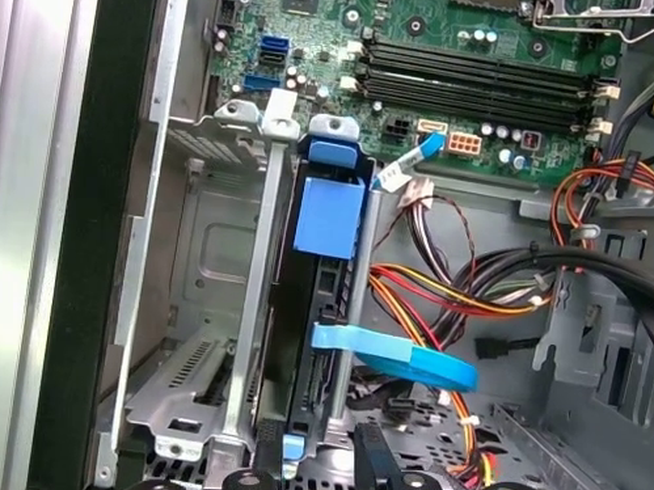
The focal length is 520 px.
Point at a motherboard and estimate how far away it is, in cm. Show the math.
Pixel: (397, 29)
Edge pixels: (212, 32), (619, 58)
Apparent span = √((619 − 212)² + (58 − 32)²) = 408 px
Actual span ≈ 24.4 cm
Distance from the camera = focal length × actual span ÷ apparent span = 520 × 24.4 ÷ 408 = 31.1 cm
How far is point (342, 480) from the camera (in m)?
0.190
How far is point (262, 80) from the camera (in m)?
0.312
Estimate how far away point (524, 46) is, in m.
0.310
